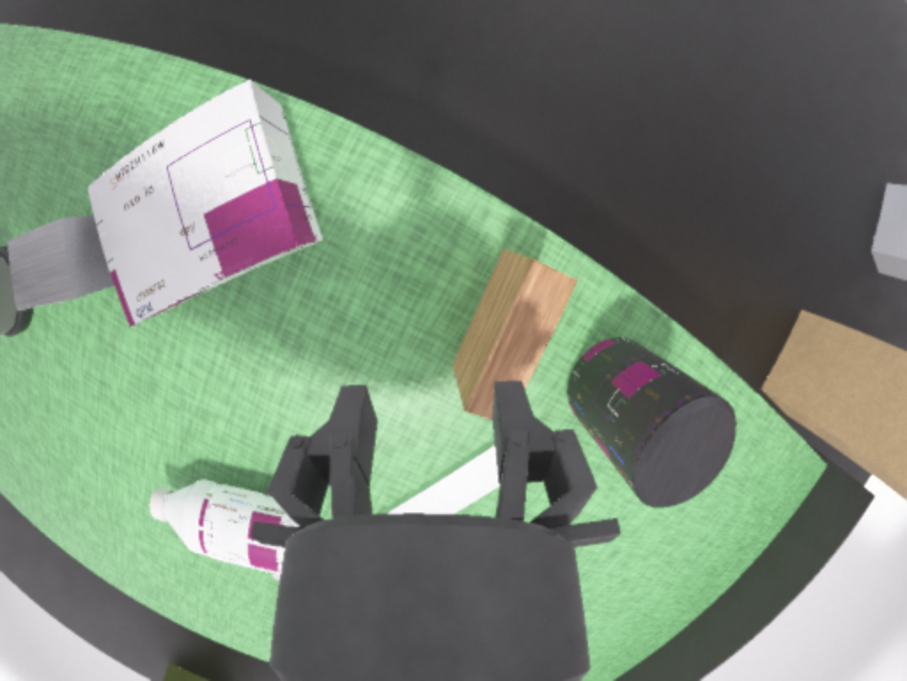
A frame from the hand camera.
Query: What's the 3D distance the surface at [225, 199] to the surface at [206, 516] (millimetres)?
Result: 223 millimetres
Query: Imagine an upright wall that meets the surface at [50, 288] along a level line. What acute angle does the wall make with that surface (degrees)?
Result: 90 degrees
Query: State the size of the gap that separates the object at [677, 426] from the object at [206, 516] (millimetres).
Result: 210 millimetres
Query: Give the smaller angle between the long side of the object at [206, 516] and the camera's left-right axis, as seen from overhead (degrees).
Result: 10 degrees
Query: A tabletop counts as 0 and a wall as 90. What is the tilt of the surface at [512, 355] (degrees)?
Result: 0 degrees
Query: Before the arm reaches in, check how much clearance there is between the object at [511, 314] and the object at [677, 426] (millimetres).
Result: 57 millimetres
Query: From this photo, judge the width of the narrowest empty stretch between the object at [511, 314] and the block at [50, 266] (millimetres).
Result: 244 millimetres
